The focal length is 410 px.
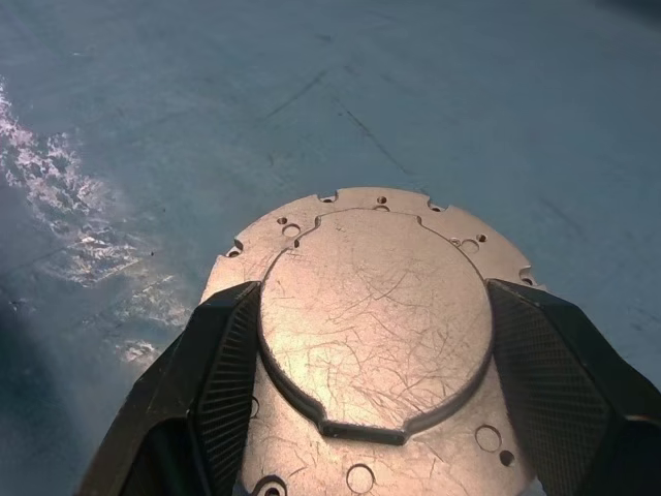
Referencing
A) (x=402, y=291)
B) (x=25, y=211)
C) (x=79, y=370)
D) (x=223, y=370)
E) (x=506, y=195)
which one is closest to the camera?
(x=223, y=370)

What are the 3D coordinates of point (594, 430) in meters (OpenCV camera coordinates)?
(0.041, 0.028, 0.062)

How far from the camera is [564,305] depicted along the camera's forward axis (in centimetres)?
8.0

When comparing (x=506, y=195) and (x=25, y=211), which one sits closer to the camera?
(x=25, y=211)

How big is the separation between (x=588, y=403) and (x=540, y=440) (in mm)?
17

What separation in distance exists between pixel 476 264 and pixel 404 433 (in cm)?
5.1

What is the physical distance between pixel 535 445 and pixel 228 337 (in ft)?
0.202

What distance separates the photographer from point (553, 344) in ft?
0.241

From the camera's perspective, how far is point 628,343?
5.84 inches

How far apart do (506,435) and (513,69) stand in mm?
258

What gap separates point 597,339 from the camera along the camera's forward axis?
7.1cm

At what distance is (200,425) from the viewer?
0.063 m

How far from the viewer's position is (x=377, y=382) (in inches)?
3.28

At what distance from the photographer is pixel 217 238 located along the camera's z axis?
0.530 feet

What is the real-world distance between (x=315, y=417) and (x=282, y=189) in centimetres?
11.7

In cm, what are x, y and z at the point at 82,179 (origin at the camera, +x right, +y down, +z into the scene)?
(-10.6, -3.0, 17.4)

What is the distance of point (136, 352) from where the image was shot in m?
0.130

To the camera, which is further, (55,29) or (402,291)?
(55,29)

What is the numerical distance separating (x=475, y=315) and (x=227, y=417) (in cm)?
5.7

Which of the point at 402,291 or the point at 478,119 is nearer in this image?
the point at 402,291

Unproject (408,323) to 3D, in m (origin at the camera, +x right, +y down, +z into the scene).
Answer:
(0.018, 0.017, 0.091)

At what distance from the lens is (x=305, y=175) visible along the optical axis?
189 mm

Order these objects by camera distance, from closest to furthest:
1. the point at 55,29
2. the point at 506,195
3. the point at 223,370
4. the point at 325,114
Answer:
1. the point at 223,370
2. the point at 506,195
3. the point at 325,114
4. the point at 55,29
